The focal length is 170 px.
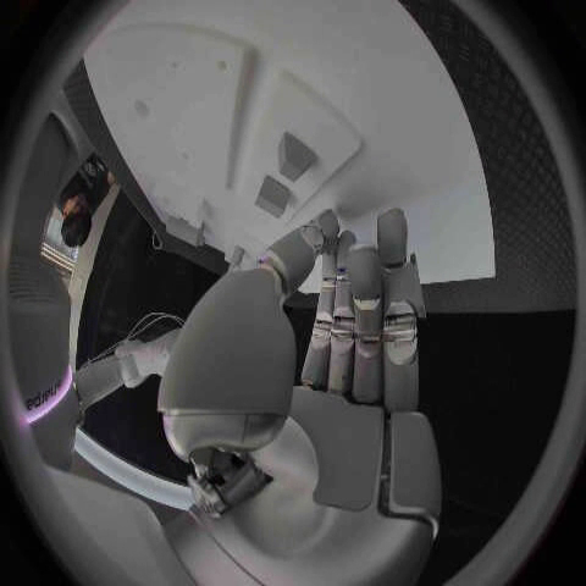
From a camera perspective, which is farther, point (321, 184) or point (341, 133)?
point (321, 184)

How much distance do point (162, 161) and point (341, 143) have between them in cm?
17.3

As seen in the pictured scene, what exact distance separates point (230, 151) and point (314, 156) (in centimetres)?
6.3

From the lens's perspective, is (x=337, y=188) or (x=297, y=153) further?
(x=337, y=188)

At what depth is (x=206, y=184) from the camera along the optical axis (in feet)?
0.48

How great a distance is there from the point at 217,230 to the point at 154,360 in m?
0.33

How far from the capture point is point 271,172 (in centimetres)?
10.6

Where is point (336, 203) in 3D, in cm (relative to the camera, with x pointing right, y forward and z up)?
(3.4, 12.6, 6.0)

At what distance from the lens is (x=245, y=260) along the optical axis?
0.29m

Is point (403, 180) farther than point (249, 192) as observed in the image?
No

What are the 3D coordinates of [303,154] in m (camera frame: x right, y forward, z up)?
(0.004, 0.080, 0.062)

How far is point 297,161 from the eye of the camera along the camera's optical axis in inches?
3.05

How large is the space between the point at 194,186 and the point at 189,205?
0.083 ft

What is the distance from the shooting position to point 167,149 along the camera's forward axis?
0.335ft

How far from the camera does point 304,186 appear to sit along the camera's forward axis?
4.34 inches

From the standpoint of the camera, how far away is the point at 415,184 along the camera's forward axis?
3.21 inches

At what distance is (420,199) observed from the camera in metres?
0.09

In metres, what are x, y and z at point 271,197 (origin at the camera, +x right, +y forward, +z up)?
(-0.017, 0.110, 0.056)

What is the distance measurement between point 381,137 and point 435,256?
0.377ft

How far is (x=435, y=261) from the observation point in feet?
0.43

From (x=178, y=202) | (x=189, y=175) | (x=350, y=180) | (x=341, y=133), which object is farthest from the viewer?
(x=178, y=202)

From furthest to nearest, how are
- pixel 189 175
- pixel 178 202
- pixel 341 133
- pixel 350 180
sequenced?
pixel 178 202 → pixel 189 175 → pixel 350 180 → pixel 341 133
